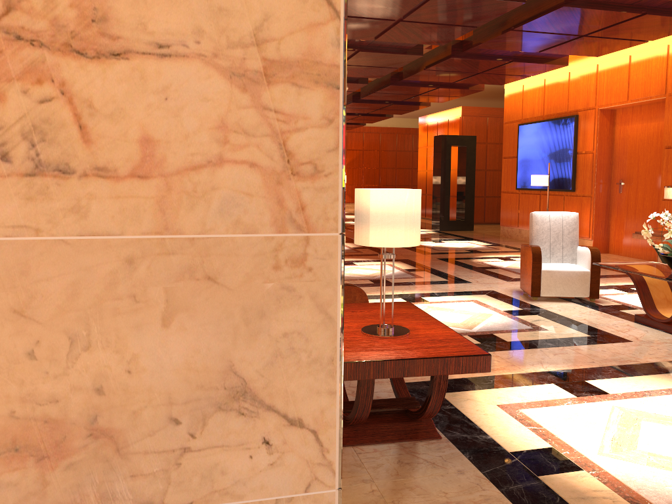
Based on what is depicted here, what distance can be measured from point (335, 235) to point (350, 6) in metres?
5.92

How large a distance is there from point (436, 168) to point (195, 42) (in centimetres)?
1450

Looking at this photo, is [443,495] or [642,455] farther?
[642,455]

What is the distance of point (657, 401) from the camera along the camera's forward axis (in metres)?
3.51

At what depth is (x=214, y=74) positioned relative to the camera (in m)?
1.20

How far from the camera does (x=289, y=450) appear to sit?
1.31m

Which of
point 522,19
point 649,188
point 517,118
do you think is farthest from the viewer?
point 517,118

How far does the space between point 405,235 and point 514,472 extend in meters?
1.18

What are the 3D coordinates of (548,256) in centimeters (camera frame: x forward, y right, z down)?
(677, 247, 33)

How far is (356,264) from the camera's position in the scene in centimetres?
903

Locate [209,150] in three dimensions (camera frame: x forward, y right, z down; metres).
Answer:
(1.21, -0.27, -0.16)

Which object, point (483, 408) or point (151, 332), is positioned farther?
point (483, 408)

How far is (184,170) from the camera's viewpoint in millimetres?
1206

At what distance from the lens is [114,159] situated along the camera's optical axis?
1.17 meters

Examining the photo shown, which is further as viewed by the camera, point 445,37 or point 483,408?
point 445,37

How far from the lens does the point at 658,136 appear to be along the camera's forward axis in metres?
9.62

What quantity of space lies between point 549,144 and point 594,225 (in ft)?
6.67

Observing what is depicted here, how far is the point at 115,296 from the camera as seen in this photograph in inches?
46.9

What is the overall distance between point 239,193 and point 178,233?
0.50ft

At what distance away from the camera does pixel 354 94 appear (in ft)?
48.9

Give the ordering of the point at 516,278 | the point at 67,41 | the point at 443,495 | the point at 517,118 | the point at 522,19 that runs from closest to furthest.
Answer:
the point at 67,41 < the point at 443,495 < the point at 522,19 < the point at 516,278 < the point at 517,118

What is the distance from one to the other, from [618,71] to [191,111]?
1046cm

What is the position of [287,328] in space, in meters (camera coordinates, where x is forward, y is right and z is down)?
(1.29, -0.11, 0.22)
